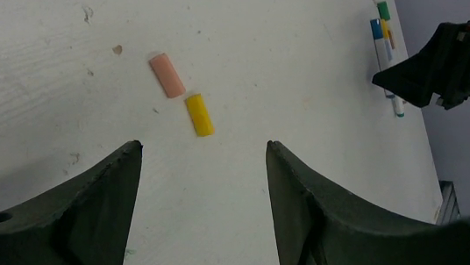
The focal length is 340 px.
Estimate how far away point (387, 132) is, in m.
0.51
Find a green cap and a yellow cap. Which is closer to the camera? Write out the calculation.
Green cap: at (382, 6), depth ≈ 53.1 cm
Yellow cap: at (197, 110), depth ≈ 25.0 cm
Compare the depths: 25.0 < 53.1
Answer: yellow cap
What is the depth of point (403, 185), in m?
0.54
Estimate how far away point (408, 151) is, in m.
0.56
